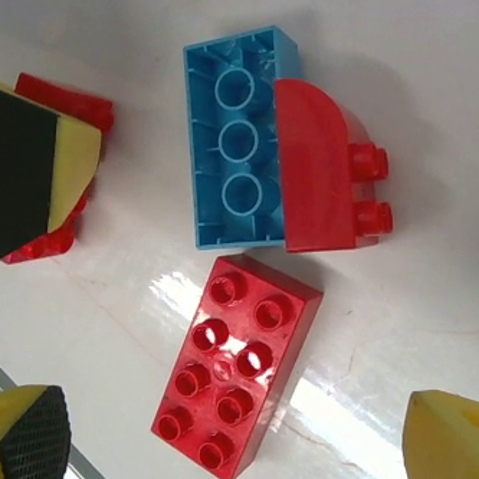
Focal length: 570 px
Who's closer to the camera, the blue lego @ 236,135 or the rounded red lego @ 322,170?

The rounded red lego, I think.

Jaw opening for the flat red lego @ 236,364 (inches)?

I'd estimate 1.3 in.

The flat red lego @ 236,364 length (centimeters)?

Around 6.4 cm, longest side.

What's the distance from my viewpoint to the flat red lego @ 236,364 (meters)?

Roughly 0.169 m from the viewpoint.

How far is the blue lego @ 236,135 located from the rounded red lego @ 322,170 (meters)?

Looks like 0.034 m.

